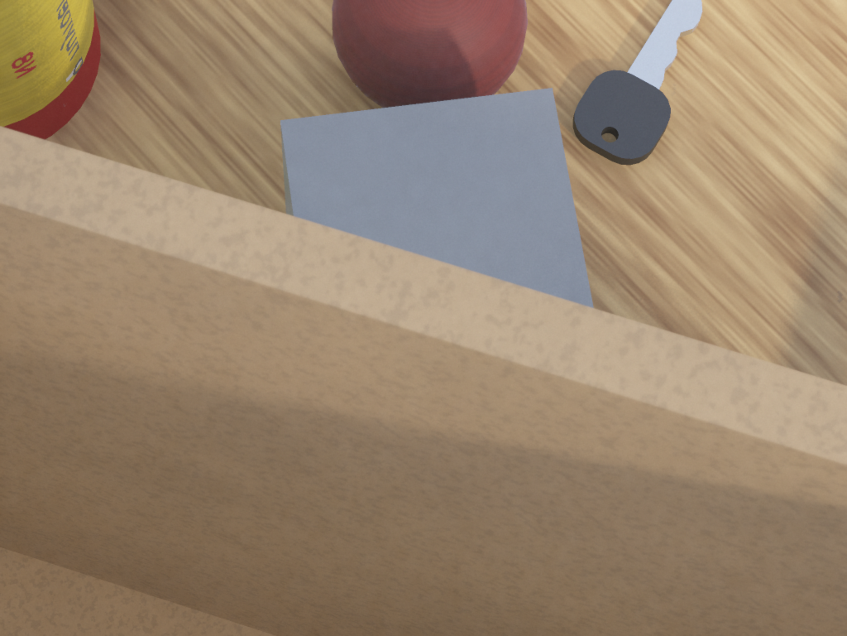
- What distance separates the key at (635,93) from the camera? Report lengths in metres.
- 0.477 m
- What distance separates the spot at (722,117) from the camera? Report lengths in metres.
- 0.480 m
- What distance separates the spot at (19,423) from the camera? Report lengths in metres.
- 0.325 m
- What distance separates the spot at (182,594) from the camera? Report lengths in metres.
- 0.421 m
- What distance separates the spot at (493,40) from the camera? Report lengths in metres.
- 0.444 m
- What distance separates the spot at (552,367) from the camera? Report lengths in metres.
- 0.225 m
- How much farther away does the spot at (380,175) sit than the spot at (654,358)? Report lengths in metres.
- 0.184 m
